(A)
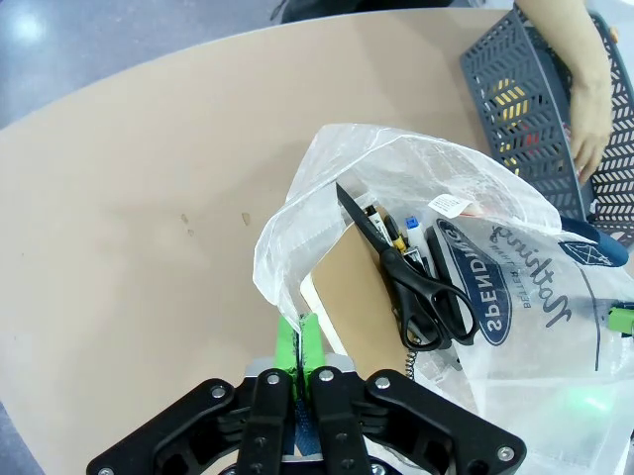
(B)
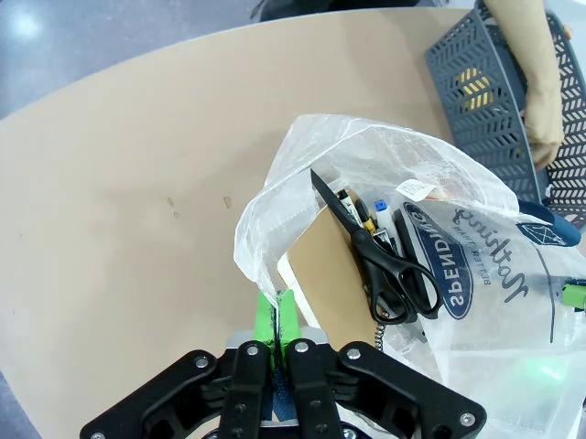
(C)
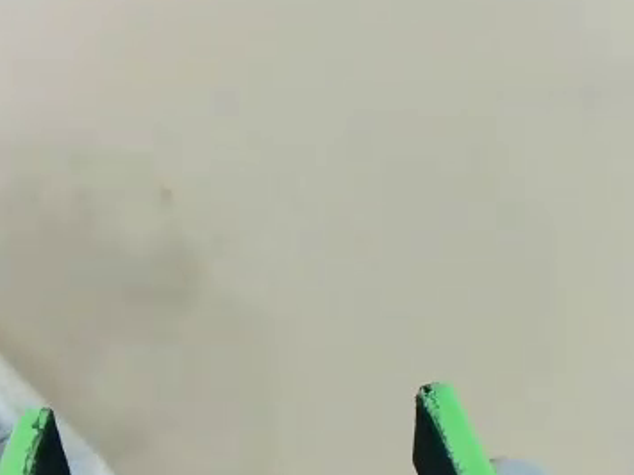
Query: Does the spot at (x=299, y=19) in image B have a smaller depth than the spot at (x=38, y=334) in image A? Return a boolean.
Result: False
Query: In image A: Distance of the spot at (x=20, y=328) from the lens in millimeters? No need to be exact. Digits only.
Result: 286
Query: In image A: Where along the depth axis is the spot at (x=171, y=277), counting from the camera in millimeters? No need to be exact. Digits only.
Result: 324
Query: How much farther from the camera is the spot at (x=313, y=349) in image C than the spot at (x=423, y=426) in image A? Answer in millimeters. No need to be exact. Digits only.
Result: 382
